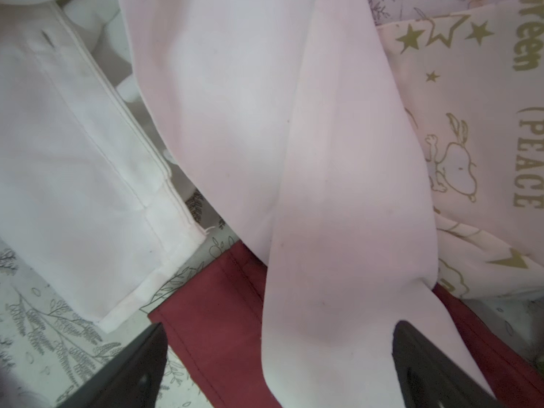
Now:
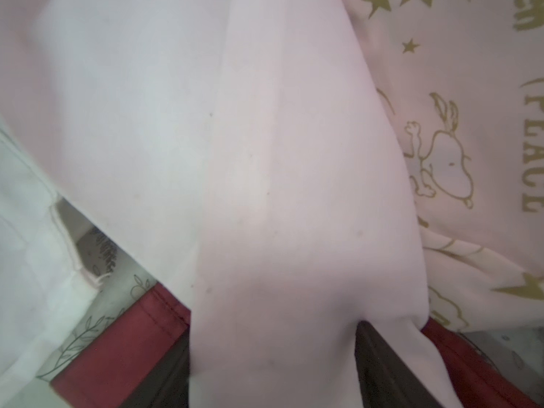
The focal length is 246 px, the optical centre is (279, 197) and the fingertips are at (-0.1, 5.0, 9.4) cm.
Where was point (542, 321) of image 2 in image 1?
[524, 287]
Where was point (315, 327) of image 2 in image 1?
[353, 278]
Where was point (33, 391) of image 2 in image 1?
[135, 318]
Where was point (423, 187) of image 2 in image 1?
[437, 185]
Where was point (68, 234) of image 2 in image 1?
[181, 199]
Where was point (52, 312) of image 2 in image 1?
[168, 253]
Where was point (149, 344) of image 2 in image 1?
[222, 290]
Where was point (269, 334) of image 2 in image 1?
[320, 280]
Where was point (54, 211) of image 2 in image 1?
[169, 183]
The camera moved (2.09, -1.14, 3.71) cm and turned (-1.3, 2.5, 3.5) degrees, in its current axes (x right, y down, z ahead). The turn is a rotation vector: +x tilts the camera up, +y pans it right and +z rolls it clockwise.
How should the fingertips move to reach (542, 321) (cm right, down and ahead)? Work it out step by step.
Match in image 1: (524, 287)
Lens distortion: small
With the camera's turn undone = (524, 287) rotated by (1.3, -2.5, -3.5) degrees = (506, 263)
Parallax in y = 263 - 321 = -58 px
Pixels from centre = 263 - 197 = 66 px
Depth = (focal length × move down - pixels from centre × move ahead) / parallax = (246 × (-1.14) - 66 × 3.71) / (-58) = (-280.44 - 244.86) / (-58) = -525.3 / (-58) = 9.1 cm
Right of the camera ≈ 9.8 cm
Down from the camera ≈ 4.3 cm
Offset = (right, down, depth) - fingertips = (9.8, 4.3, 9.1) - (-0.1, 5.0, 9.4) = (9.9, -0.7, -0.3) cm
Between the fingers? no
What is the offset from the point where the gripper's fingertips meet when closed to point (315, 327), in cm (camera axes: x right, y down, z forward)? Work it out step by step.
Match in image 1: (353, 278)
Lens distortion: small
With the camera's turn undone = (353, 278) rotated by (1.3, -2.5, -3.5) degrees = (345, 267)
Parallax in y = 267 - 327 = -60 px
Pixels from centre = 267 - 197 = 70 px
Depth = (focal length × move down - pixels from centre × move ahead) / parallax = (246 × (-1.14) - 70 × 3.71) / (-60) = (-280.44 - 259.7) / (-60) = -540.14 / (-60) = 9.0 cm
Right of the camera ≈ 1.3 cm
Down from the camera ≈ 4.5 cm
Offset = (right, down, depth) - fingertips = (1.3, 4.5, 9.0) - (-0.1, 5.0, 9.4) = (1.4, -0.5, -0.4) cm
Between the fingers? yes
